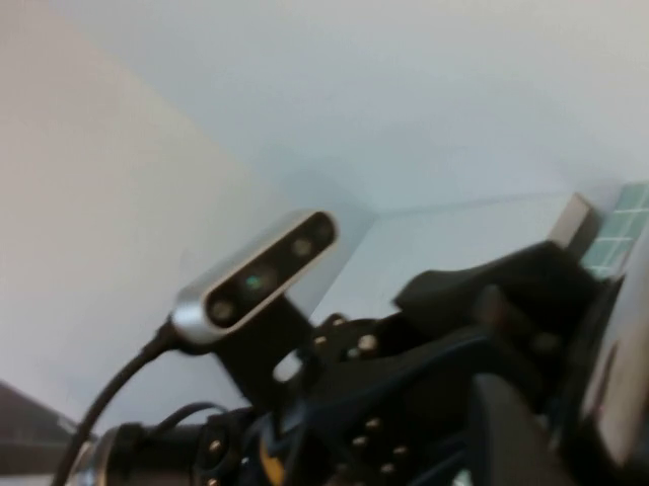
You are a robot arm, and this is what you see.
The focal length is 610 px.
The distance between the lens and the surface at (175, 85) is 114 centimeters.
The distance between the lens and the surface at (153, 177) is 109 centimeters.
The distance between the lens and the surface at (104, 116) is 106 centimeters.
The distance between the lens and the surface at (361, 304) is 106 centimeters.
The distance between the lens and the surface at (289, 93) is 99 centimeters.
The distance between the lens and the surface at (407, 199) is 113 centimeters.
